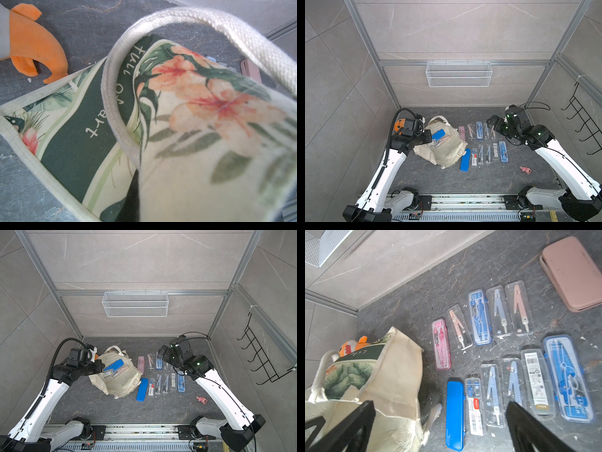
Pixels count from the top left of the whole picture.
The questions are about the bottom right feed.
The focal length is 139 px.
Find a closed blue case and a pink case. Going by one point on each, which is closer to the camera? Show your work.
Closed blue case: pixel (455, 414), depth ≈ 38.2 cm
Pink case: pixel (574, 274), depth ≈ 31.7 cm
Depths: 31.7 < 38.2
Closer to the camera: pink case
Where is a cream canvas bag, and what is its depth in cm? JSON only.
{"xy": [389, 376], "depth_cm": 31.5}
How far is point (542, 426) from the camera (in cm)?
7.1
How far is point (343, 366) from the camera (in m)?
0.340
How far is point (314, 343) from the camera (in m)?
0.633
